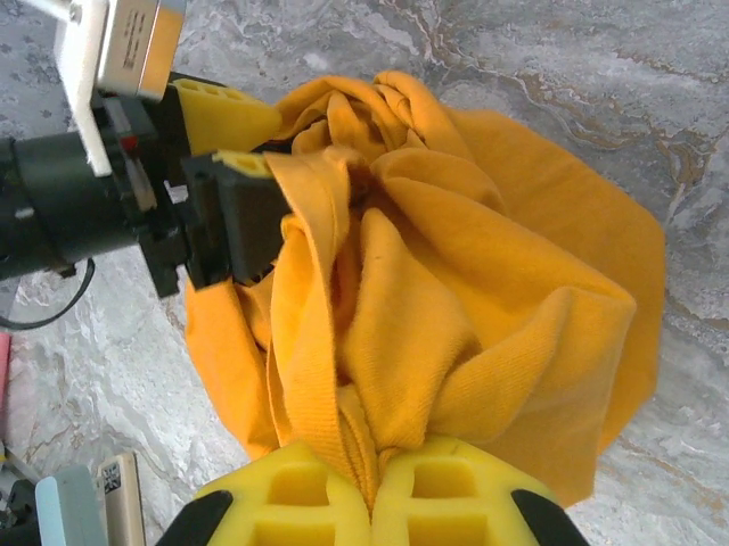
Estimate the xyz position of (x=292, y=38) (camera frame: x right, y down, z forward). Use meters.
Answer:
(-0.068, -0.218, 0.409)

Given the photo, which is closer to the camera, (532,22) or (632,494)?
(632,494)

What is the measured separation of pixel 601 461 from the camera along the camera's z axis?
0.22 m

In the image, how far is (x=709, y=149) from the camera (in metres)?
0.23

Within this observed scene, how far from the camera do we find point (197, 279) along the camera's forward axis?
0.671 ft

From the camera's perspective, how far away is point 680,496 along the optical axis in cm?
20.2

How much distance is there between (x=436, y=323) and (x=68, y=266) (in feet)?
0.60

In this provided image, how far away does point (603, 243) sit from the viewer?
0.22 metres

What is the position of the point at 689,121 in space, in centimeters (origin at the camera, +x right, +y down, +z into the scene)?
(17.0, -8.0, 23.2)

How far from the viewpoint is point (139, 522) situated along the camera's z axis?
373 mm

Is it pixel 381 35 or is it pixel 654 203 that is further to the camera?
pixel 381 35

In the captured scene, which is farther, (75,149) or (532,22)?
(532,22)

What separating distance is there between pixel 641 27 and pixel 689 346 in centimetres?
18.2

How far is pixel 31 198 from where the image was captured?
174mm

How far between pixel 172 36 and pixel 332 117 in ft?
0.34

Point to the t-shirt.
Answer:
[456, 296]

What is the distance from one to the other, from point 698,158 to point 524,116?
3.82 inches

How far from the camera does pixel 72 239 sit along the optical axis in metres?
0.19
